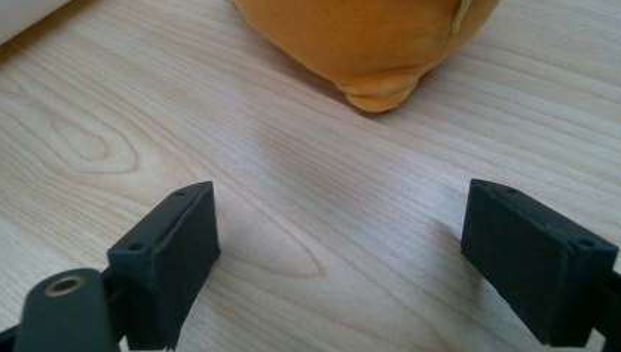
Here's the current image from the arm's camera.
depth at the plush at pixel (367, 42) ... 9.9 cm
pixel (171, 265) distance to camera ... 6.4 cm
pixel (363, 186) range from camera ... 11.8 cm
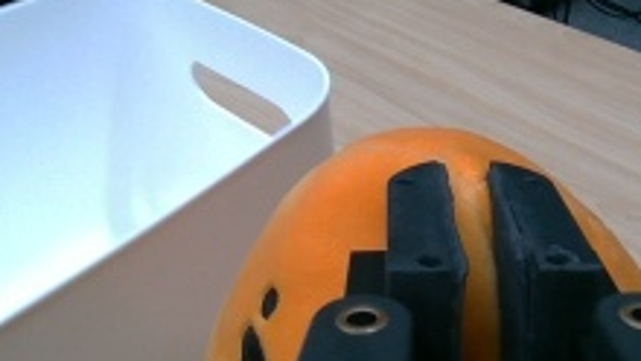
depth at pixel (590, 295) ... 7.2 cm
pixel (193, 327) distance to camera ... 24.0 cm
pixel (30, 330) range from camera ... 18.6 cm
